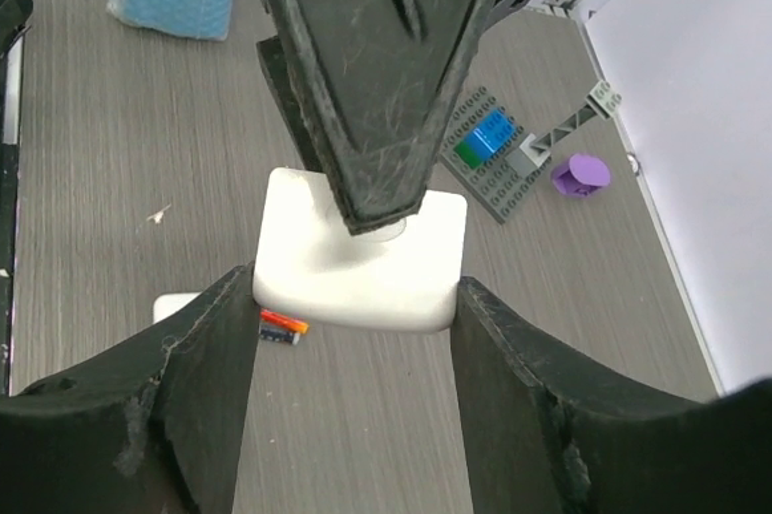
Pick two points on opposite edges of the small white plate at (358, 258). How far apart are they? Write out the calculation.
True size ≈ 4.8 cm
Opposite edges: (259, 239), (460, 269)
Size in pixels = √((460 − 259)² + (269 − 239)²) = 203 px
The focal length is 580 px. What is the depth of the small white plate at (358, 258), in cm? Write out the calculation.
Distance = focal length × true size ÷ size in pixels = 580 × 4.8 ÷ 203 = 13.7 cm
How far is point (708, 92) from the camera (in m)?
0.712
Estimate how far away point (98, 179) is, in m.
0.455
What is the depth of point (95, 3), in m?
0.518
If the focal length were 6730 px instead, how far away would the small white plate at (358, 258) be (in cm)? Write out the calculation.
Distance = focal length × true size ÷ size in pixels = 6730 × 4.8 ÷ 203 = 159.1 cm
